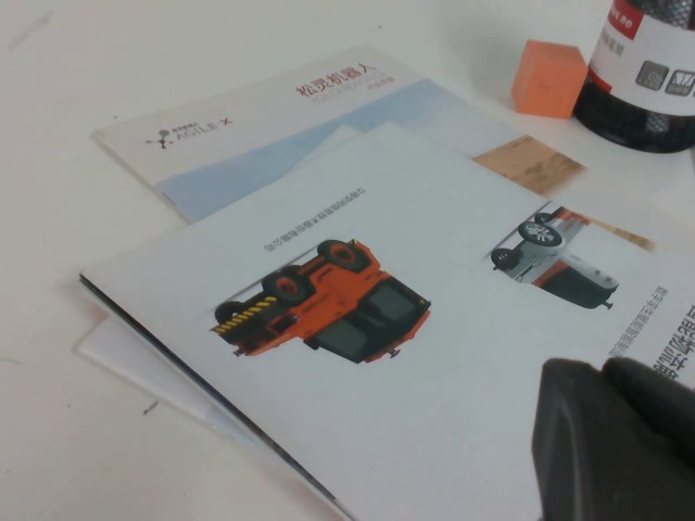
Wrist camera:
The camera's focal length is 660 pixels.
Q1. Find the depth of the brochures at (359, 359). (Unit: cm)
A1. The brochures at (359, 359) sits about 27.3 centimetres away.

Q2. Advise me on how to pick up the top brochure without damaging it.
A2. Slide it gently until an edge overhangs the table, then grip that edge lightly so the paper doesn't crease.

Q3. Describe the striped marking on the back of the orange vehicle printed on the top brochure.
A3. It has slanted yellow and black stripes.

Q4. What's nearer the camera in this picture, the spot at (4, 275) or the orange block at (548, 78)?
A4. The spot at (4, 275), by the look of it.

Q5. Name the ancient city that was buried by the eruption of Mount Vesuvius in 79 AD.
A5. Pompeii was buried by that eruption, as was nearby Herculaneum.

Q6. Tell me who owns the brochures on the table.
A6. I can't tell who owns them from the photo.

